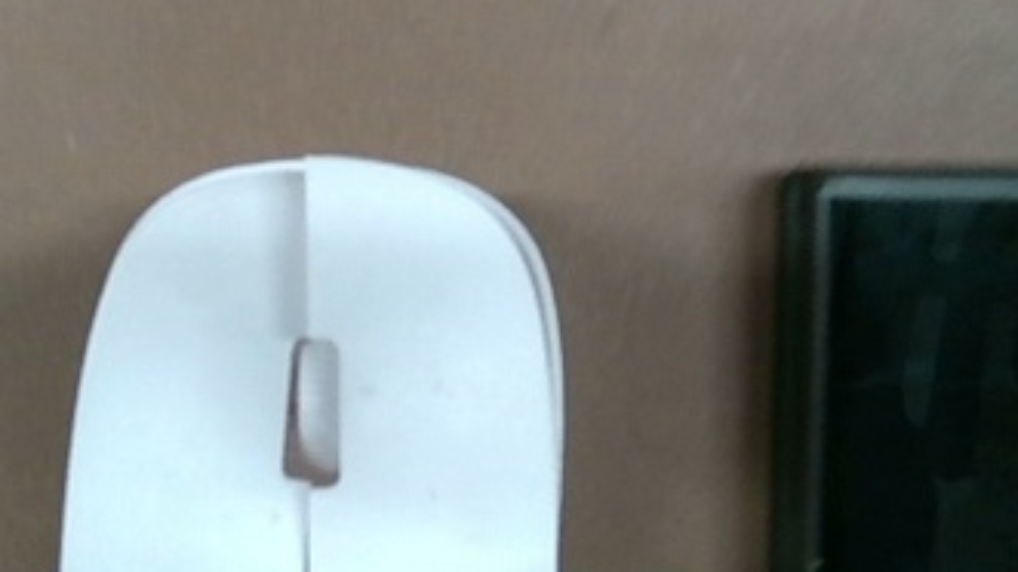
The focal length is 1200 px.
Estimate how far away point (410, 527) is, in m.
0.13
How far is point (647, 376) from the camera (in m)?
0.17
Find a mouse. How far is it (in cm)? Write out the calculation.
Pixel: (309, 524)
Edge pixels: (63, 556), (555, 556)
Size in pixels = 555 - 63 = 492 px
Physical size: about 5.3 cm
Distance from the camera = focal length * physical size / size in pixels = 1200 * 5.3 / 492 = 12.9 cm
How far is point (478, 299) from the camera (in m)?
0.13
